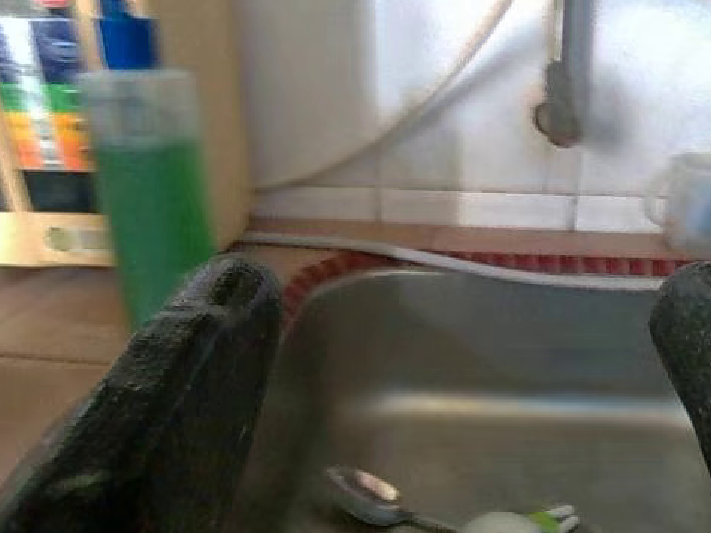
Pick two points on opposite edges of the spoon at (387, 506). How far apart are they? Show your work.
Physical size ≈ 2.7 cm
Edge pixels: (377, 525), (397, 490)
Size in pixels = √((397 − 377)² + (525 − 490)²) = 40 px
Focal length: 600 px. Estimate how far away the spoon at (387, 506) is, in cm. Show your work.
Depth = focal length × physical size / size in pixels = 600 × 2.7 / 40 = 40.5 cm
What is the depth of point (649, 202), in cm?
54.2
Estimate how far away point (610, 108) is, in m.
0.524
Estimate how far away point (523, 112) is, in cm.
53.2
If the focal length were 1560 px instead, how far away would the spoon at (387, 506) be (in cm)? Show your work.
Depth = focal length × physical size / size in pixels = 1560 × 2.7 / 40 = 105.3 cm
